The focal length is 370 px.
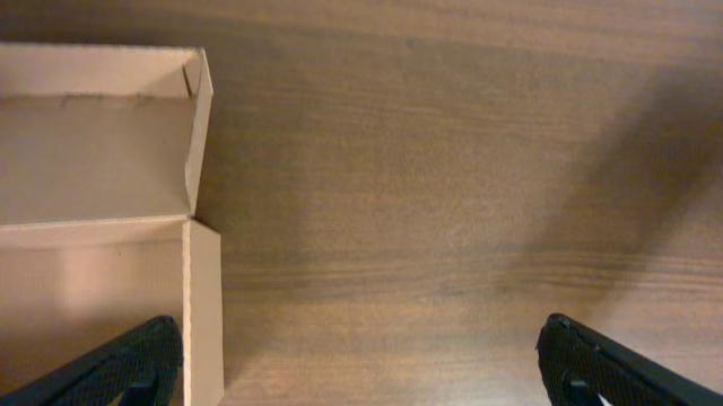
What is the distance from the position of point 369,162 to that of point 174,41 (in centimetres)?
22.6

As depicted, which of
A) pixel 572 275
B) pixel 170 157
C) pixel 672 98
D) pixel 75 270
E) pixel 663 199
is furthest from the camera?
pixel 672 98

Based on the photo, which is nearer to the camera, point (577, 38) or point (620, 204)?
point (620, 204)

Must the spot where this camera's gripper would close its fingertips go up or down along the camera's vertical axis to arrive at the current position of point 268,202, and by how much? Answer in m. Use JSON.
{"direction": "up", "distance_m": 0.035}

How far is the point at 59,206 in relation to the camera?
23.2 centimetres

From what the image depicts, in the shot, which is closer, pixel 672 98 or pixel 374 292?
pixel 374 292

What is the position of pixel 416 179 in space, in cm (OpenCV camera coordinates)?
(5.3, -2.4, 37.0)

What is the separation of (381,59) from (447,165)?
13.3cm

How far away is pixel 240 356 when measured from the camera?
31.6 centimetres

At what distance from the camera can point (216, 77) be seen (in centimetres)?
35.7

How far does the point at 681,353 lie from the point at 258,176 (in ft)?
1.55

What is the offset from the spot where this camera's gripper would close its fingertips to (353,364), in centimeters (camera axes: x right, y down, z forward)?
(-0.8, 11.1, 23.4)

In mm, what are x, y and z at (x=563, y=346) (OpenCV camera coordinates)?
(46, 33, 84)

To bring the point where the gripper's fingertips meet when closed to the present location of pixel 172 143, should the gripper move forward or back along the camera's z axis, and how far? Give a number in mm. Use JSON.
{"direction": "forward", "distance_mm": 180}

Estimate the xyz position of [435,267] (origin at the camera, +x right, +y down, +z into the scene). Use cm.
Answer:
(7.0, 6.2, 35.7)

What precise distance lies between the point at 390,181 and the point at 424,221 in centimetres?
5.2

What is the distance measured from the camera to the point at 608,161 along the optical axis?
0.41 metres

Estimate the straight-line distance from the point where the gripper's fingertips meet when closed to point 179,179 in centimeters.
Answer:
20.7

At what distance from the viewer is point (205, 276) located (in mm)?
265

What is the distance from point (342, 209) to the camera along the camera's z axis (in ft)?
1.16

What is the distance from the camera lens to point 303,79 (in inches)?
14.56

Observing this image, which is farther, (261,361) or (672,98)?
(672,98)

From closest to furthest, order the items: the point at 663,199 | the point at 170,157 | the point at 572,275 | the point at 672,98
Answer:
the point at 170,157, the point at 572,275, the point at 663,199, the point at 672,98

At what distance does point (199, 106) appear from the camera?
0.937ft

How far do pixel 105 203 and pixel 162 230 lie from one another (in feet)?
0.15

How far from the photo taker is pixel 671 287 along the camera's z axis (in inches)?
15.52

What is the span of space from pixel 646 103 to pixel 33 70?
0.61 meters
